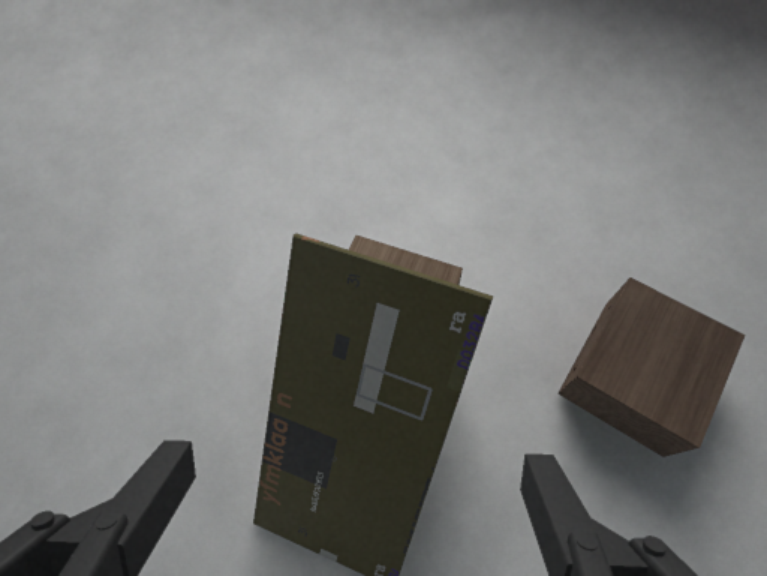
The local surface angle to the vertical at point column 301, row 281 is 42 degrees.
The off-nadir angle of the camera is 26 degrees.
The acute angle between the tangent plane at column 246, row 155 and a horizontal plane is 0 degrees.
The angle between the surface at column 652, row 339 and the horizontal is 0 degrees.
